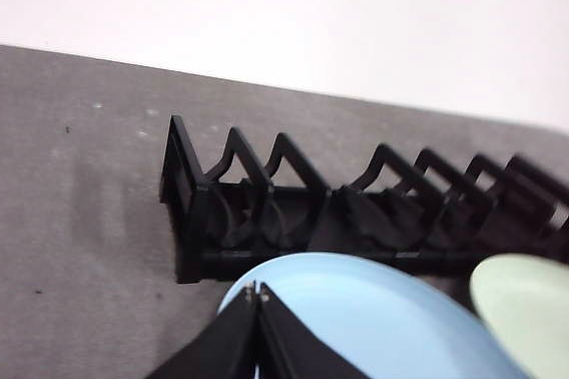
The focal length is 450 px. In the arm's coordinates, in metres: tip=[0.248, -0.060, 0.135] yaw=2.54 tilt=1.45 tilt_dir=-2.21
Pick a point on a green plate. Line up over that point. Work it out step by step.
Green plate: pixel (529, 312)
Going straight down, the gripper lands: below the image
Offset right in the image ~ 0.272 m
Offset up in the image ~ 0.200 m
Image right, in the arm's axes = (cos(yaw), sin(yaw)) = (cos(2.54), sin(2.54)) = (-0.824, 0.566)
Image up, in the arm's axes = (-sin(yaw), cos(yaw)) = (-0.566, -0.824)
Move = offset right * image right + offset up * image up = 0.272 * (-0.824, 0.566) + 0.200 * (-0.566, -0.824) = (-0.337, -0.011) m
New position = tip + move = (0.248, -0.060) + (-0.337, -0.011) = (-0.089, -0.071) m
Distance to move = sqrt((-0.337)**2 + (-0.011)**2) = 0.337 m
Lined up before moving (within 0.02 m)? 0.337 >= 0.02, so no
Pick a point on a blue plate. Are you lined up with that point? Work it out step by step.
Blue plate: pixel (379, 316)
Going straight down, the gripper lands: below the image
Offset right in the image ~ 0.125 m
Offset up in the image ~ 0.157 m
Image right, in the arm's axes = (cos(yaw), sin(yaw)) = (cos(2.54), sin(2.54)) = (-0.824, 0.566)
Image up, in the arm's axes = (-sin(yaw), cos(yaw)) = (-0.566, -0.824)
Move = offset right * image right + offset up * image up = 0.125 * (-0.824, 0.566) + 0.157 * (-0.566, -0.824) = (-0.192, -0.059) m
New position = tip + move = (0.248, -0.060) + (-0.192, -0.059) = (0.056, -0.119) m
Distance to move = sqrt((-0.192)**2 + (-0.059)**2) = 0.201 m
Lined up (within 0.02 m)? 0.201 >= 0.02, so no
